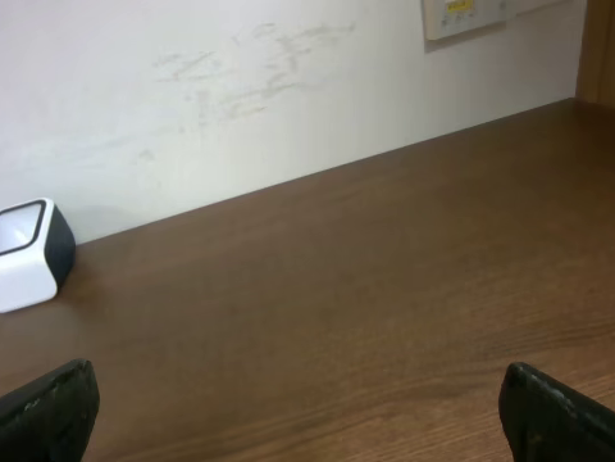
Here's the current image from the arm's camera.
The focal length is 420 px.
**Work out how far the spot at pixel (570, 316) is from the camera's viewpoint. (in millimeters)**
Close to 301 millimeters.

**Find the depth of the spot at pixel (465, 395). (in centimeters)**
I'd say 26.5 centimeters.

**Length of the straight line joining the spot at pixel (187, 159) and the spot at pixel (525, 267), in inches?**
Just about 17.4 inches.

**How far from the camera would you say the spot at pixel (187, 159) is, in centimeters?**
Maybe 58.3 centimeters.

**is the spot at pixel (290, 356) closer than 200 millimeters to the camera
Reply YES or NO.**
NO

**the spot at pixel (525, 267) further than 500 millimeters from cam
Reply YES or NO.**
NO

